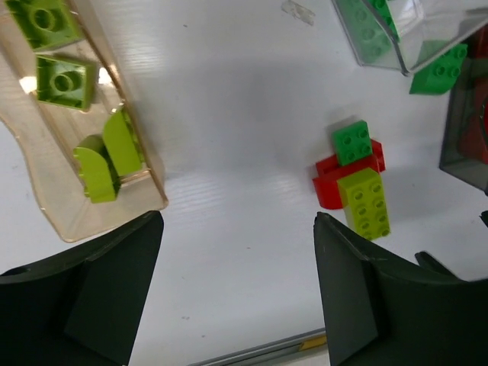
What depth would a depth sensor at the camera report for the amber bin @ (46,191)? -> about 26 cm
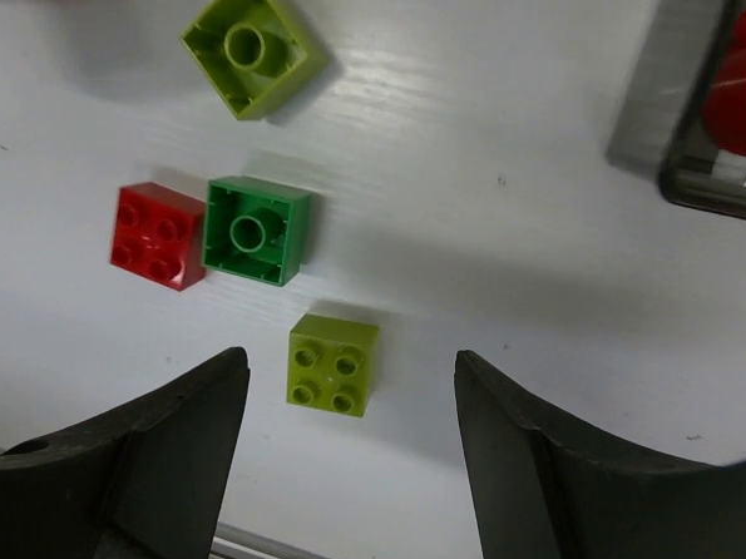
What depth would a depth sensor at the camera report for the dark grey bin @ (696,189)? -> about 10 cm
